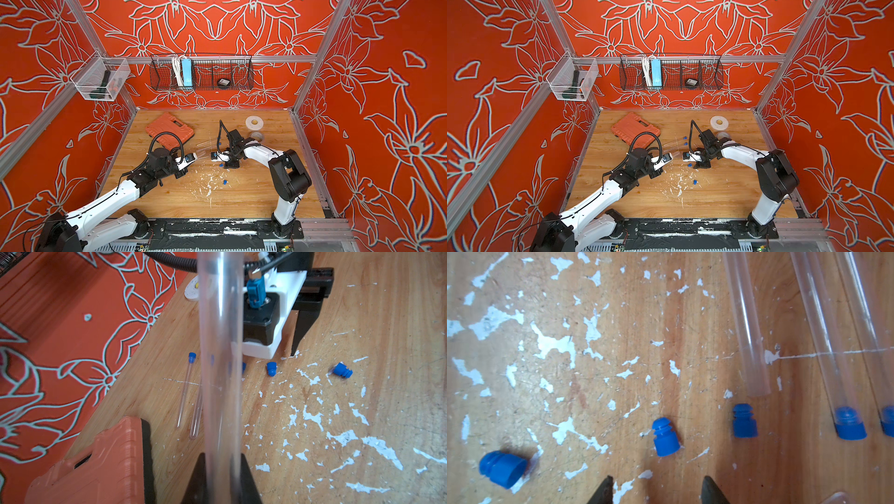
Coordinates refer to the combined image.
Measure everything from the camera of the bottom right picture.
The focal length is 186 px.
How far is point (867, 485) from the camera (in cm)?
15.6
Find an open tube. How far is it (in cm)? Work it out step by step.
Pixel: (744, 313)
Edge pixels: (732, 308), (755, 304)
Span in the image = √((755 - 732)² + (308 - 304)²) = 23 px
Physical span ≈ 1.9 cm
Distance = focal length · physical span / span in the image = 186 · 1.9 / 23 = 15.4 cm
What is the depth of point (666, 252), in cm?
13.4
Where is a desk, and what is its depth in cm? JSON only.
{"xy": [685, 305], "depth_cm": 13.6}
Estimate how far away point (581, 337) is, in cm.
12.6
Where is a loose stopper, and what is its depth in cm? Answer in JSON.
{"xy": [665, 436], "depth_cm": 12.3}
